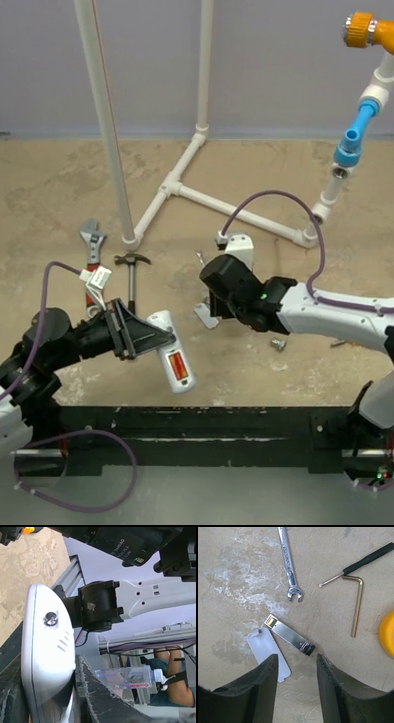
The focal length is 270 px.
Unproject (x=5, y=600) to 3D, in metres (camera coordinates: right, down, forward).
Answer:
(-0.140, -0.037, 0.404)

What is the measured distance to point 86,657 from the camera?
0.738m

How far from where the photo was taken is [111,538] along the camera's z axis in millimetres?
207

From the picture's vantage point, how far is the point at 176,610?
2.724 feet

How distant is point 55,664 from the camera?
101 mm

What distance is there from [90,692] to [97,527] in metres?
0.140

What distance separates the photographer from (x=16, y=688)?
0.320 feet

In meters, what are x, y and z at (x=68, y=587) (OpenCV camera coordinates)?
(-0.076, -0.097, 0.689)

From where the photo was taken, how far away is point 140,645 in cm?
85.4

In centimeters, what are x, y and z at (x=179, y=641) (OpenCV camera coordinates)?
(23.3, 4.6, 82.6)

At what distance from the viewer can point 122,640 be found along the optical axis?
877 millimetres

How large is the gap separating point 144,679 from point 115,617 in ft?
1.014

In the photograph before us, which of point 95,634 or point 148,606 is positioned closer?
point 148,606

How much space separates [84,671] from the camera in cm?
12.7

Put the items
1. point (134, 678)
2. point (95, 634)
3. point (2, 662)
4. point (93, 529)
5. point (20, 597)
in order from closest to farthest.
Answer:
point (93, 529)
point (2, 662)
point (20, 597)
point (134, 678)
point (95, 634)

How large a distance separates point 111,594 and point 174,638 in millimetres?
406

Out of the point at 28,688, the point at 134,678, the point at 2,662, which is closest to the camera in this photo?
the point at 28,688

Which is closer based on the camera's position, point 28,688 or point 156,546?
point 28,688

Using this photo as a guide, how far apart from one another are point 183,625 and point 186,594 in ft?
1.331

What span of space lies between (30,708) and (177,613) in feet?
2.536

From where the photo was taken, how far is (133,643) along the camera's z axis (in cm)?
85.9

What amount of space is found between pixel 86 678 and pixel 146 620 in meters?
0.759

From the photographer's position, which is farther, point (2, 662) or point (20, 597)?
point (20, 597)
